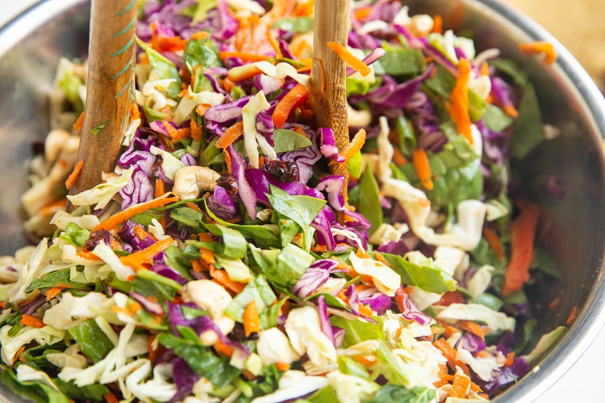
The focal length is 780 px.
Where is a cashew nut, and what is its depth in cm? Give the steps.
Pixel: (212, 305)
Endpoints: (199, 279), (223, 333)
Size in the image = √((223 - 199)² + (333 - 279)²) = 59 px
True size ≈ 2.3 cm
Distance from the camera = focal length × true size / size in the image = 780 × 2.3 / 59 = 30.4 cm
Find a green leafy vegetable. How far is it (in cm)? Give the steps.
Pixel: (201, 359)
Endpoints: (160, 334), (234, 379)
Size in the image = √((234 - 160)² + (379 - 334)²) = 87 px
True size ≈ 3.3 cm
Distance from the camera = focal length × true size / size in the image = 780 × 3.3 / 87 = 29.6 cm
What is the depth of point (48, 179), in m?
0.42
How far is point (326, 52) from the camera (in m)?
0.34
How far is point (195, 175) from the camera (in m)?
0.34
